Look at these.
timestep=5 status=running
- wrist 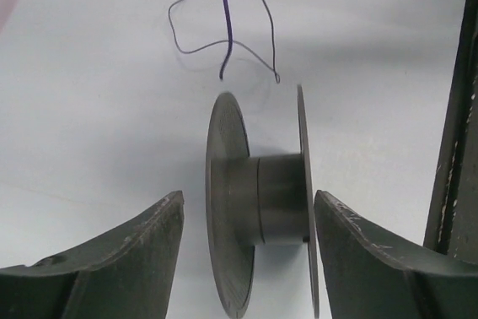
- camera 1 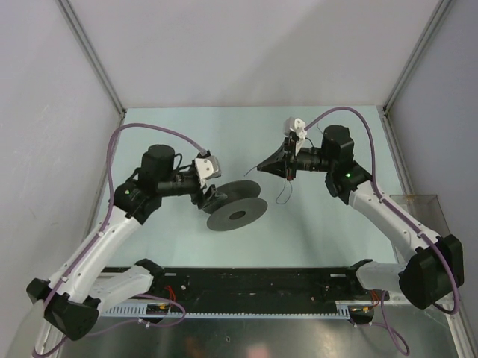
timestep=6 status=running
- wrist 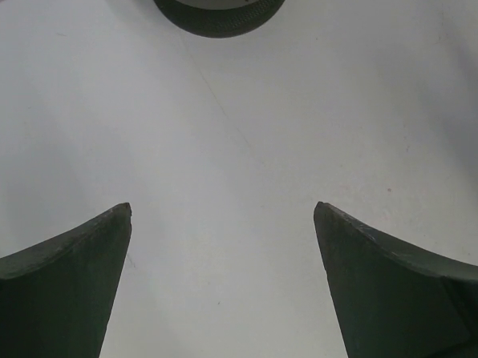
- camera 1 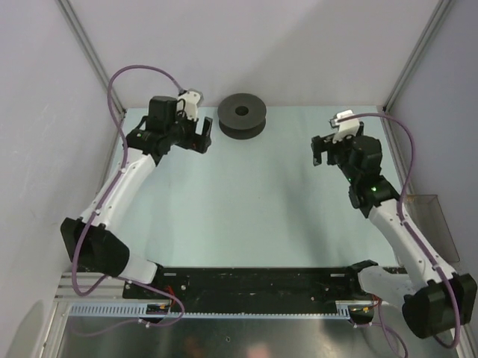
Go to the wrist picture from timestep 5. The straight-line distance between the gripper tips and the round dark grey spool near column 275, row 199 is 13.0 centimetres.
